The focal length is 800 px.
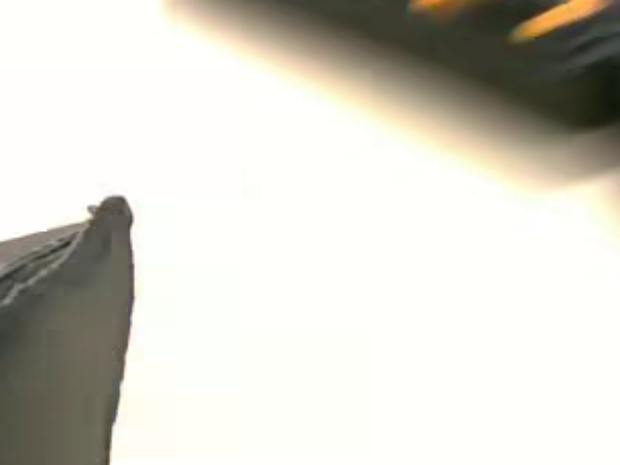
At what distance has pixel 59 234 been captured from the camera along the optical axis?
0.085m

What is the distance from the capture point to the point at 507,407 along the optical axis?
0.616 ft

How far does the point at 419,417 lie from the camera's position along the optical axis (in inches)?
7.57

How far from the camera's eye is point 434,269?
223 mm

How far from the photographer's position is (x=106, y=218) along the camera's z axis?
94 mm

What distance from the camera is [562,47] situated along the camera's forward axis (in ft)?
0.762

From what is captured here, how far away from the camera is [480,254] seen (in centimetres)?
22.2

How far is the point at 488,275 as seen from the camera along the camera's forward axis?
0.711 ft

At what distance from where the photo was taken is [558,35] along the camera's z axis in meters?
0.234
